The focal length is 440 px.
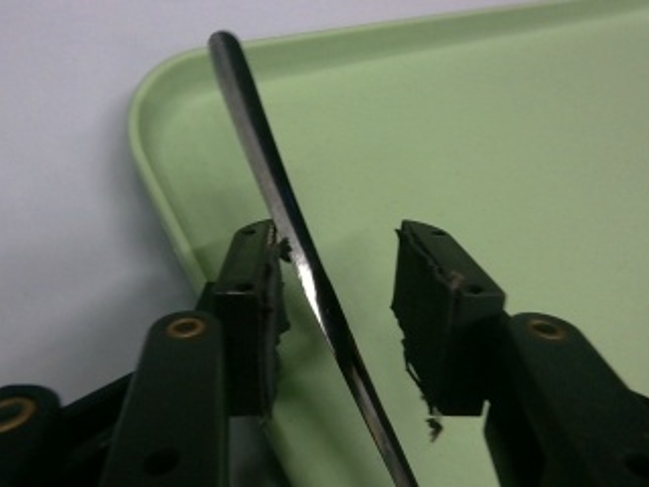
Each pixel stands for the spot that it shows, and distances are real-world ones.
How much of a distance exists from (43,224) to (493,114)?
0.577 feet

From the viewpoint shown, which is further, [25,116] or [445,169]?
[445,169]

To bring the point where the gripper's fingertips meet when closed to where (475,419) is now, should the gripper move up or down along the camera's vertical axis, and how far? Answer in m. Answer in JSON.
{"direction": "down", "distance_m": 0.041}

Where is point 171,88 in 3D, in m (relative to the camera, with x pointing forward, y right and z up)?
(0.131, -0.047, 0.047)

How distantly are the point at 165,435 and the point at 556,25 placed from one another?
28.3 centimetres

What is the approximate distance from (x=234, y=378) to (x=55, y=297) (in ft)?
0.197

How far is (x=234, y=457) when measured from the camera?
0.104 meters

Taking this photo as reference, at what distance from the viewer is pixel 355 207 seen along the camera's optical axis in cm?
14.5

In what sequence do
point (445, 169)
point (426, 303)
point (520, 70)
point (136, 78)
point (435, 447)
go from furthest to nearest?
1. point (520, 70)
2. point (445, 169)
3. point (136, 78)
4. point (435, 447)
5. point (426, 303)

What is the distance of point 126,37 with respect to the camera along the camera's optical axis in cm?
14.9

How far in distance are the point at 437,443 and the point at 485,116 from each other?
134 millimetres

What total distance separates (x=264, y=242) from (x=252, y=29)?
0.121m

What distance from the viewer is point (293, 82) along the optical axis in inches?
6.26

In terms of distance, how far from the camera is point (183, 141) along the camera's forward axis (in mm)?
132

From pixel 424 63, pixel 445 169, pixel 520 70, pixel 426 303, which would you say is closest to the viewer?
pixel 426 303

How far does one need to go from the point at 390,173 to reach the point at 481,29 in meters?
0.106

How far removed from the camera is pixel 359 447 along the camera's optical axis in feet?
0.366

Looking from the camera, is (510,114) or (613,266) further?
(510,114)

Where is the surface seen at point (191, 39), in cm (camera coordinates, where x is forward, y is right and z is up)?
(15.8, -4.9, 7.5)

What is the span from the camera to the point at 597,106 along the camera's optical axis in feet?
0.744

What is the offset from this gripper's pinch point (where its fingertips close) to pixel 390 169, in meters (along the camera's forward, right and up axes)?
(0.044, 0.020, 0.034)

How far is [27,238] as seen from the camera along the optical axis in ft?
0.357

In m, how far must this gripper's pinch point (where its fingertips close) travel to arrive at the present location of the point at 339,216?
0.032

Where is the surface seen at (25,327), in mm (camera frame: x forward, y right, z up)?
(100, -71, -20)

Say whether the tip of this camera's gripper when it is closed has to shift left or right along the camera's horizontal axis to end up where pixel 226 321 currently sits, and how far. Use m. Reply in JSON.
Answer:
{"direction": "left", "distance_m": 0.019}

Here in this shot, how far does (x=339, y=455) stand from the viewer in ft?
0.357
